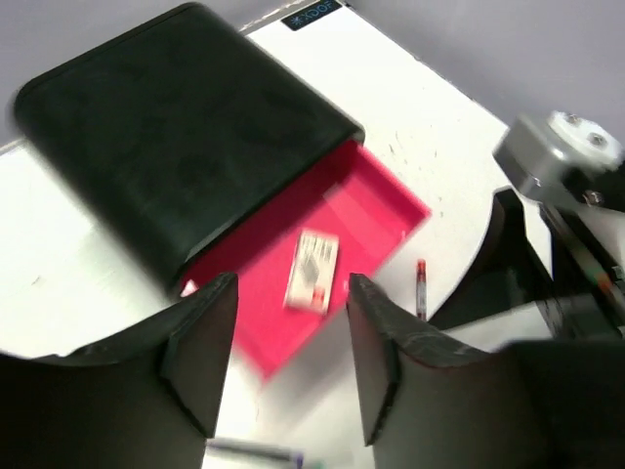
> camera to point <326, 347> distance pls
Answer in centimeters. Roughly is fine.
39
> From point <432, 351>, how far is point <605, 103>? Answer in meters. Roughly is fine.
0.57
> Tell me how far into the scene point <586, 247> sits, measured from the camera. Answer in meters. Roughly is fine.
0.18
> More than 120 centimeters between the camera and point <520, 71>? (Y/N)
N.
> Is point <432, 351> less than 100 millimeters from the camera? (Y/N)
Y.
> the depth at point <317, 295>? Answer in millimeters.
269
